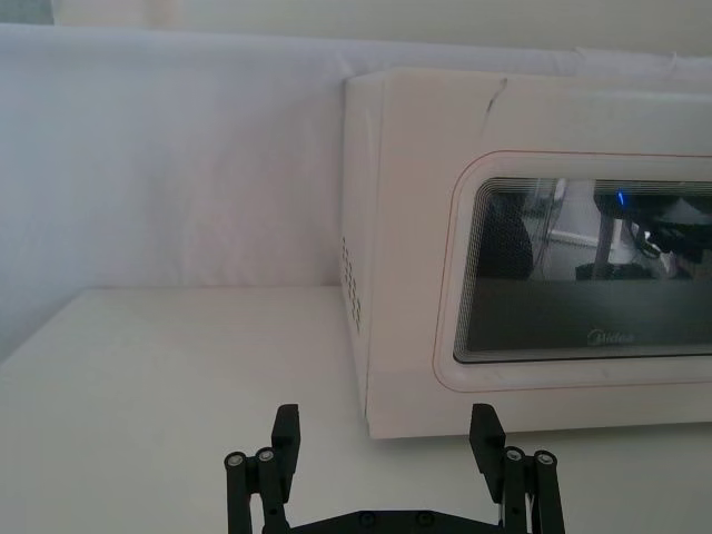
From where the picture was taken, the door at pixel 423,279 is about 10 inches away.
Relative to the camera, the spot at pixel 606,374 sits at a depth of 12 inches.
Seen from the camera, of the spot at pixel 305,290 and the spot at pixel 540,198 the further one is the spot at pixel 305,290.
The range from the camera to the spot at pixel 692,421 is 13 inches.
